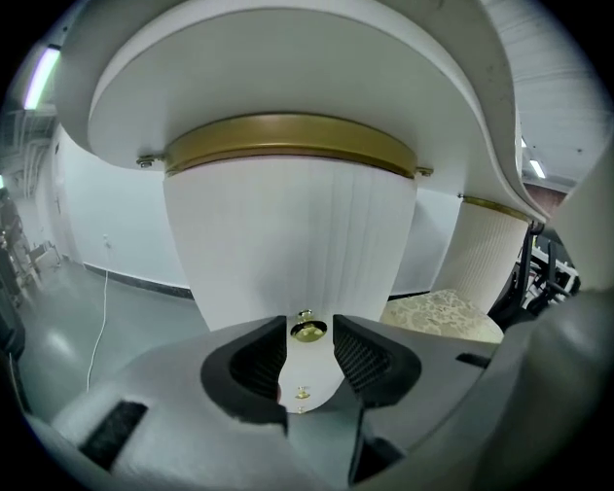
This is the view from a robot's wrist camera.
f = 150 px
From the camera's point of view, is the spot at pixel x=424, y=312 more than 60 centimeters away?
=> nope
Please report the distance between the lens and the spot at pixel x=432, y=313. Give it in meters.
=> 0.295
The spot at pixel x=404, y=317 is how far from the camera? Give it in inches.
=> 12.1
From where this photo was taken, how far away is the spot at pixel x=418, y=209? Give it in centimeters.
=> 65.4
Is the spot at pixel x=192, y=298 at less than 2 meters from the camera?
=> yep
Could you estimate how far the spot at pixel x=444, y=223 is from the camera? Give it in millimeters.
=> 671
